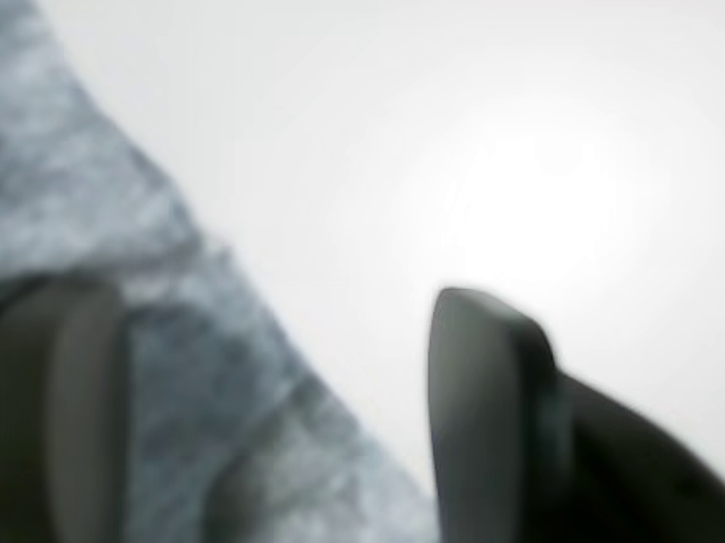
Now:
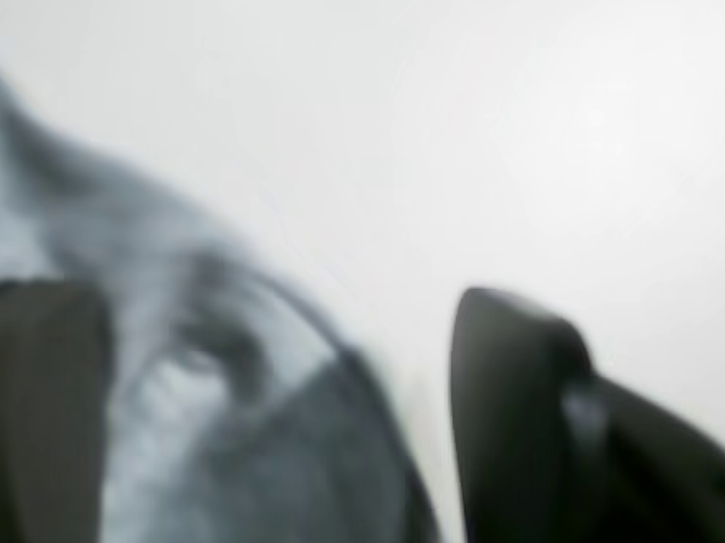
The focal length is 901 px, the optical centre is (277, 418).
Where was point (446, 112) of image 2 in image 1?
hidden
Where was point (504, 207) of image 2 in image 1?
hidden
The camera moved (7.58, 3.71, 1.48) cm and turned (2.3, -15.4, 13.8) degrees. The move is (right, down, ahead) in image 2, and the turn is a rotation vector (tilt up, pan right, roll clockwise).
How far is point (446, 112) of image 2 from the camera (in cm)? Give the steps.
Same point in image 1: hidden, so can't triangulate
Depth by eye ≈ 12.6 cm
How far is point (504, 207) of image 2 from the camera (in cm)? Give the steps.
Same point in image 1: hidden, so can't triangulate
Depth by eye ≈ 12.8 cm
